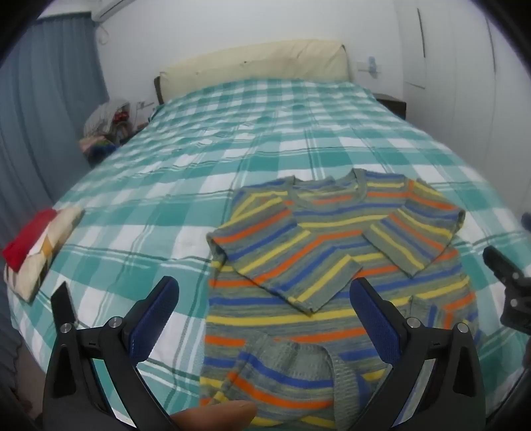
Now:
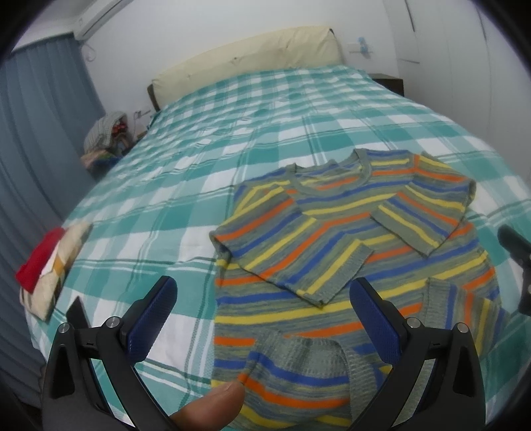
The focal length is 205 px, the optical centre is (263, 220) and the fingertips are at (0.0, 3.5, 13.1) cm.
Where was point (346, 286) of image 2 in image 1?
[334, 297]
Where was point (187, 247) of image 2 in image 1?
[181, 245]
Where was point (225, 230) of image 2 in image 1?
[222, 233]
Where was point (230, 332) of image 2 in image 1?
[221, 331]
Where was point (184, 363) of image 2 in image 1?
[172, 359]
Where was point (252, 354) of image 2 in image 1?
[241, 354]
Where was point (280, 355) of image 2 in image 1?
[270, 356]
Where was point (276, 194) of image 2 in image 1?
[275, 203]
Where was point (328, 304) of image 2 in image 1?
[316, 313]
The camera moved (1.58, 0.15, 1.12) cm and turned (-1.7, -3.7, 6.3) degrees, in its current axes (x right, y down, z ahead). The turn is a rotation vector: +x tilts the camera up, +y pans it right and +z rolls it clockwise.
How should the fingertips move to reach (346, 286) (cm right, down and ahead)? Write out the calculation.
Match in image 1: (334, 297)
Lens distortion: too large to triangulate
Depth ≈ 20.3 cm
Right of the camera ≈ 9.1 cm
Down from the camera ≈ 7.3 cm
From the fingertips = (right, down, depth) − fingertips = (9.1, 7.3, 20.3) − (0.0, 3.5, 13.1) = (9.1, 3.8, 7.2) cm
Between the fingers? no
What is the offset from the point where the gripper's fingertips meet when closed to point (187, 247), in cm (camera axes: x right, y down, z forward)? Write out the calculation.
Match in image 1: (181, 245)
Lens distortion: small
Corrected for the turn = (181, 245) rotated by (1.7, 3.7, -6.3) degrees = (199, 246)
Shift in x = 199 − 187 = 12 px
Pixels from centre = 199 − 263 = -64 px
Depth = (focal length × move right − pixels from centre × move ahead) / shift = (205 × 1.58 − (-64) × 1.12) / 12 = (323.9 − (-71.68)) / 12 = 395.58 / 12 = 33.0 cm
Right of the camera ≈ -13.0 cm
Down from the camera ≈ 4.7 cm
From the fingertips = (right, down, depth) − fingertips = (-13.0, 4.7, 33.0) − (0.0, 3.5, 13.1) = (-13.0, 1.2, 19.9) cm
Between the fingers? no
